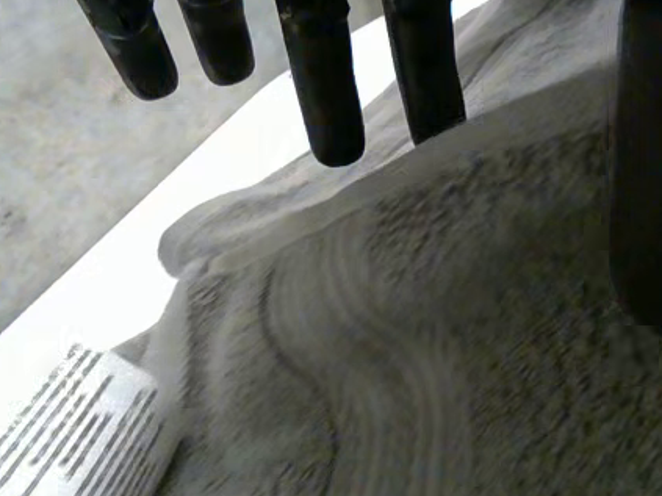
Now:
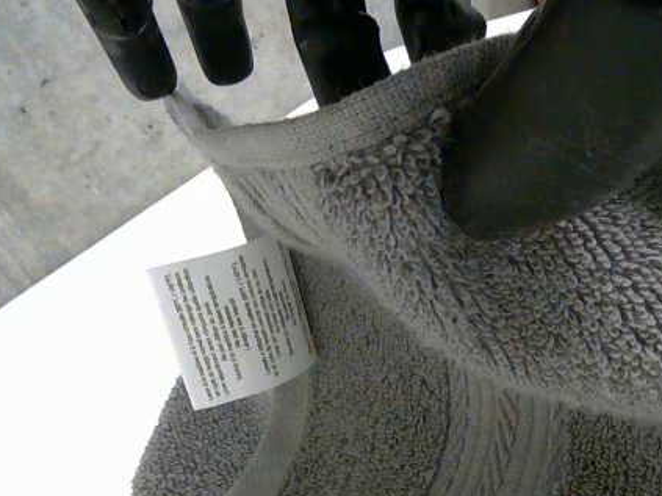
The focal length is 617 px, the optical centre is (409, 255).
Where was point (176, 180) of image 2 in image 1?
[55, 270]
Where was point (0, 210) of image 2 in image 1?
out of view
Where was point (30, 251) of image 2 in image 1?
out of view
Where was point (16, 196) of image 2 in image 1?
out of view
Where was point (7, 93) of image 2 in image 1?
out of view
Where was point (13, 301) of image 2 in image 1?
out of view
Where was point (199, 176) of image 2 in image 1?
[83, 258]
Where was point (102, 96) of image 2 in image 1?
out of view
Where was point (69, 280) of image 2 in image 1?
out of view
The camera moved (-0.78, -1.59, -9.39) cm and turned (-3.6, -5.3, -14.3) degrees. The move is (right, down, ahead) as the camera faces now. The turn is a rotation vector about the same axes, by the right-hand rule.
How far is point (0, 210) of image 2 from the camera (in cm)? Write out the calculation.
Same point in image 1: out of view, so can't triangulate
Depth ≈ 60.7 cm
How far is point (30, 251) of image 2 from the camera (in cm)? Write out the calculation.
Same point in image 1: out of view, so can't triangulate
Depth ≈ 62.8 cm
